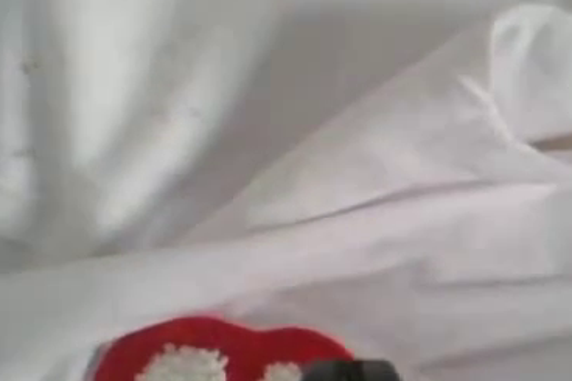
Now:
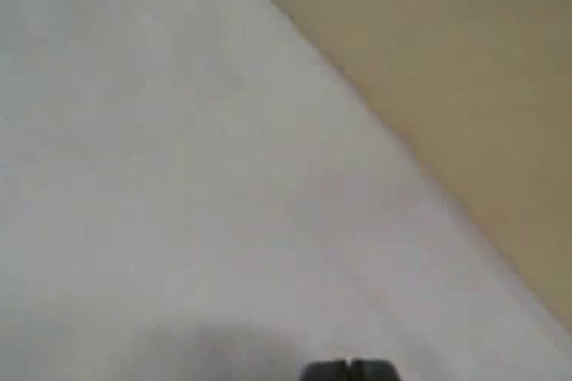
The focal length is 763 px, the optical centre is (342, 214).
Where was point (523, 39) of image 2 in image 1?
out of view
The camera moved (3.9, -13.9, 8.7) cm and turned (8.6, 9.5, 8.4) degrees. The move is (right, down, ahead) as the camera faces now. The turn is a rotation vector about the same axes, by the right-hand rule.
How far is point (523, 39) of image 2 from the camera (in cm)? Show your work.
Match in image 1: out of view, so can't triangulate
Depth ≈ 15.7 cm
